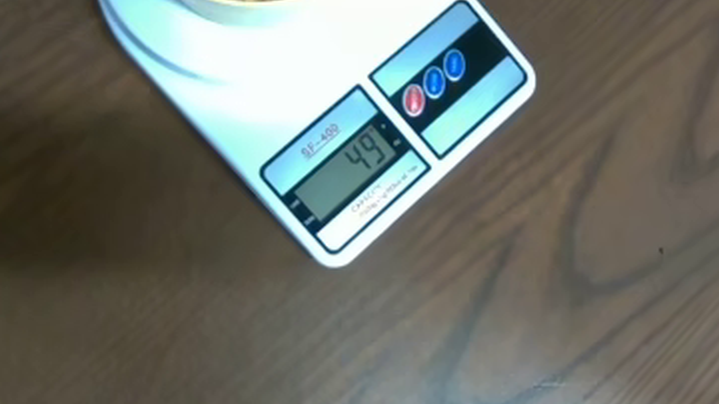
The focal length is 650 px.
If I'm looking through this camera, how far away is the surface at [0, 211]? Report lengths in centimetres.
31.8 centimetres from the camera.
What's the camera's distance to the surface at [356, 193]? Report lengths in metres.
It's about 0.322 metres away.
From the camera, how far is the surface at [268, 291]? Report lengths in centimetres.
Close to 32.3 centimetres.
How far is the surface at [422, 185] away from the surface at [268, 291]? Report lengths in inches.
Roughly 3.7 inches.
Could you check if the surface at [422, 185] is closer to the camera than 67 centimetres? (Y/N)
Y.
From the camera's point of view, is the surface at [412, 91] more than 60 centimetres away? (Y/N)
N.
